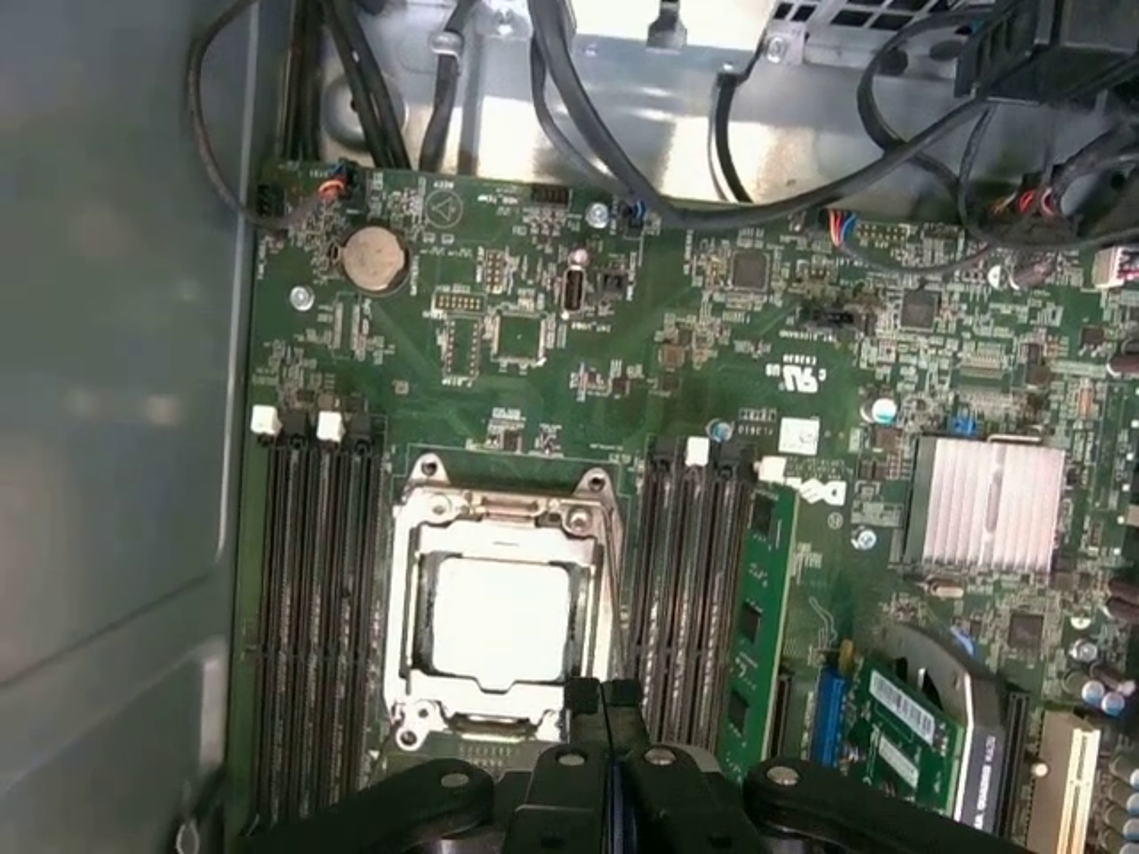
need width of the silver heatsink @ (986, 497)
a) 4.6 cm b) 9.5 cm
a

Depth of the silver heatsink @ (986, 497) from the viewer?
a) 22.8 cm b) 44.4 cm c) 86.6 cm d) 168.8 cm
a

